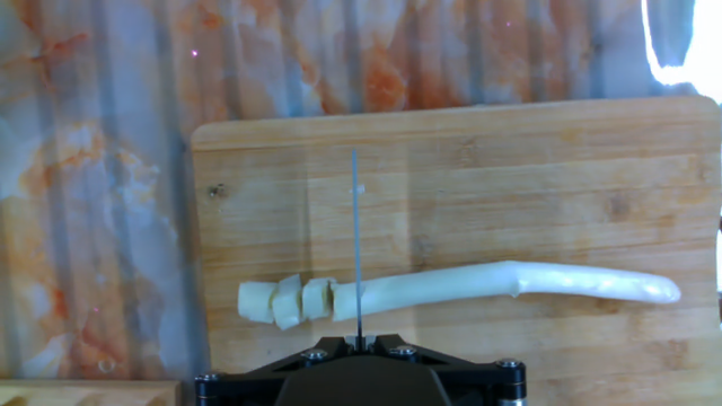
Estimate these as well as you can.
the spot at pixel (65, 279) depth estimate: 13 inches
camera depth of the spot at pixel (577, 34): 13 inches
the spot at pixel (445, 308) depth value: 13 inches
